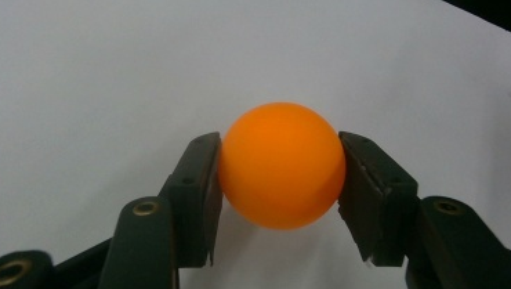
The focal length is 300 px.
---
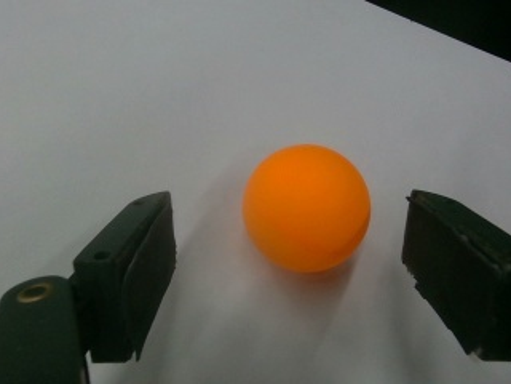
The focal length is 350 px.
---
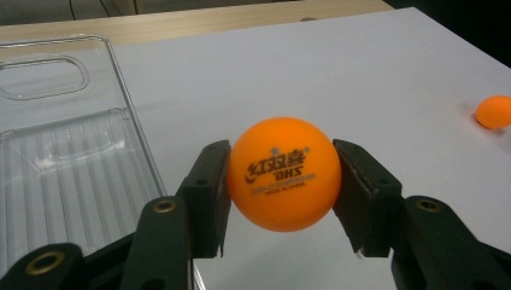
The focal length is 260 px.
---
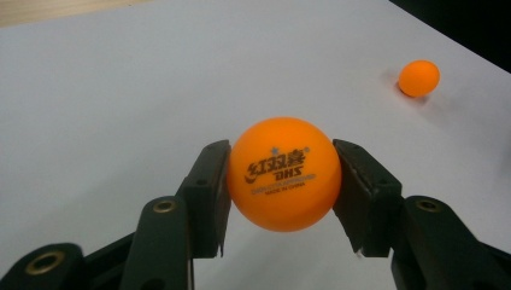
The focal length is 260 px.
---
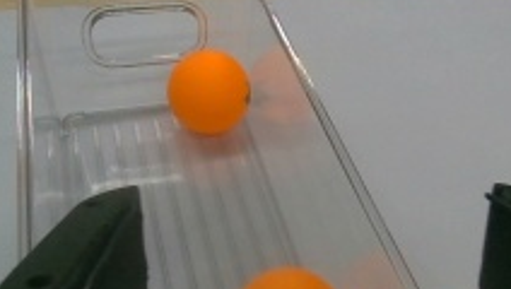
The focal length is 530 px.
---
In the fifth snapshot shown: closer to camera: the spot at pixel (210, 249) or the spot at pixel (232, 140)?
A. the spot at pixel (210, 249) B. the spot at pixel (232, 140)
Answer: A.
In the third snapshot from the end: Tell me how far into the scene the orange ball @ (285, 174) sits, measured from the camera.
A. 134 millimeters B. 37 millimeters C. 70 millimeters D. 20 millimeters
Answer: C.
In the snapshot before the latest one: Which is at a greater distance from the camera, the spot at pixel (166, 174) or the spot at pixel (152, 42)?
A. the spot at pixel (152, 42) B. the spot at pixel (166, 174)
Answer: A.
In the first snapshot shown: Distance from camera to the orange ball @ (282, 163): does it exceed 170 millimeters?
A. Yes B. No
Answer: B.
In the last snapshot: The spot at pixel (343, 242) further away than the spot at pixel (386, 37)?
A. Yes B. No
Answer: B.
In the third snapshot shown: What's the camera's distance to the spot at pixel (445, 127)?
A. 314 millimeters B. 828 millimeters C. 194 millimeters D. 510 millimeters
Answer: A.
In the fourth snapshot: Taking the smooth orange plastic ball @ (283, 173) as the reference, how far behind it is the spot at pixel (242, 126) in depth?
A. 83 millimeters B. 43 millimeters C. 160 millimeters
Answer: C.
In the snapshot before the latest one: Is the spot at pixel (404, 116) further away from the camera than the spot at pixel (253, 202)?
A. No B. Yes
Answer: B.
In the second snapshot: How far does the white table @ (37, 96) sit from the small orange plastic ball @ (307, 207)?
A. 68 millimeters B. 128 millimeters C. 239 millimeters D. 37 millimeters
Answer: B.
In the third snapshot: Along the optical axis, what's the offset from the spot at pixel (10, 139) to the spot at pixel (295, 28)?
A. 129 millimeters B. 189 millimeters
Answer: B.
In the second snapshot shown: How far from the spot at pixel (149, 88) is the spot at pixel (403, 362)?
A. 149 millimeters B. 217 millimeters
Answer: A.
